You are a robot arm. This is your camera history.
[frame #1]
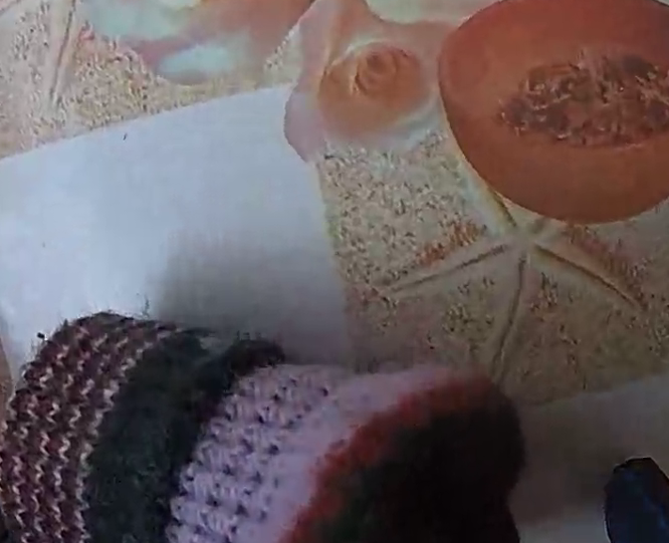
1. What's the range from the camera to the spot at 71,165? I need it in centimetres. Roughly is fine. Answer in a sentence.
From the lens, the spot at 71,165 is about 10 cm away.
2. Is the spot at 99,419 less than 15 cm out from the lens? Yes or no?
Yes
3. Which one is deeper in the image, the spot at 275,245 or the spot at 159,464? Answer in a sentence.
Of the pair the spot at 159,464 and the spot at 275,245, the one farther out is the spot at 275,245.
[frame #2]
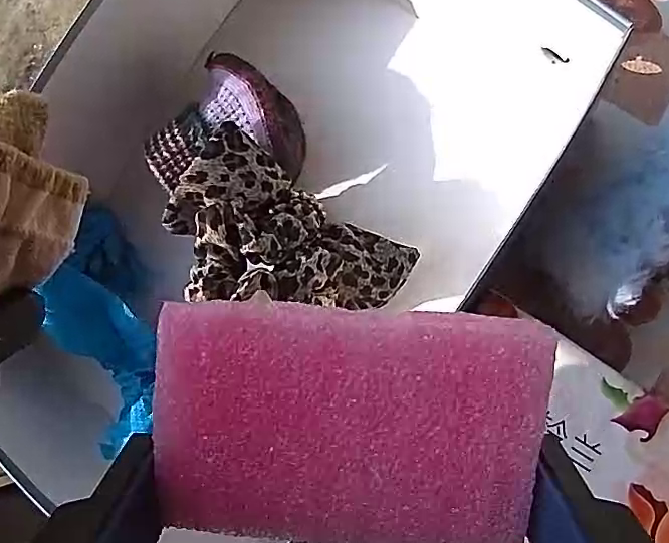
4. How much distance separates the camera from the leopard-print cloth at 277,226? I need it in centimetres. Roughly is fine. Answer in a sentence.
Seen from the camera, the leopard-print cloth at 277,226 lies at a depth of 26 cm.
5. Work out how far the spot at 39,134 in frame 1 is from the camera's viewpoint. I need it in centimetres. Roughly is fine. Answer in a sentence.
From the lens, the spot at 39,134 in frame 1 is about 10 cm away.
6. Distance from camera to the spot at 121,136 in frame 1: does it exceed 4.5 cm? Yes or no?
Yes
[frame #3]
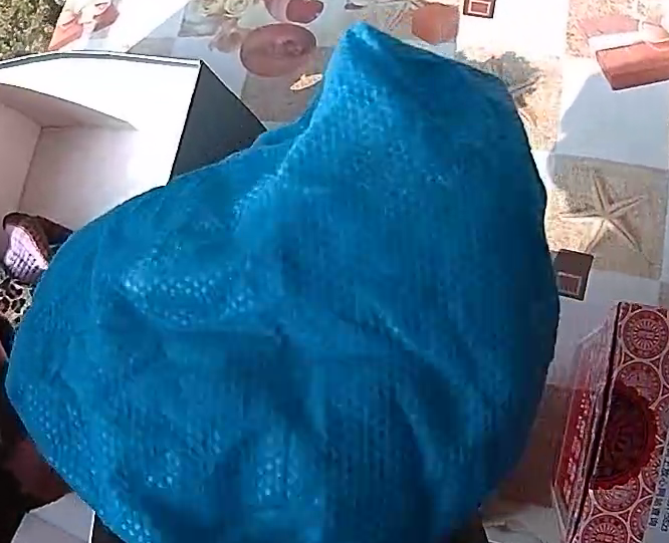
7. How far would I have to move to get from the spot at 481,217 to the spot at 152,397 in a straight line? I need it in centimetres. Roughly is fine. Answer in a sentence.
Measured point to point, the spot at 481,217 and the spot at 152,397 are 5 cm apart.
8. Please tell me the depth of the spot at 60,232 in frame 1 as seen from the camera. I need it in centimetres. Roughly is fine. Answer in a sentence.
The distance from the camera to the spot at 60,232 in frame 1 is 10 cm.
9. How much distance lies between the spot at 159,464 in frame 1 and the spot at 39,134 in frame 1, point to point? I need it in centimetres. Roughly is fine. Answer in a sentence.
A straight line from the spot at 159,464 in frame 1 to the spot at 39,134 in frame 1 would be 6 cm long.
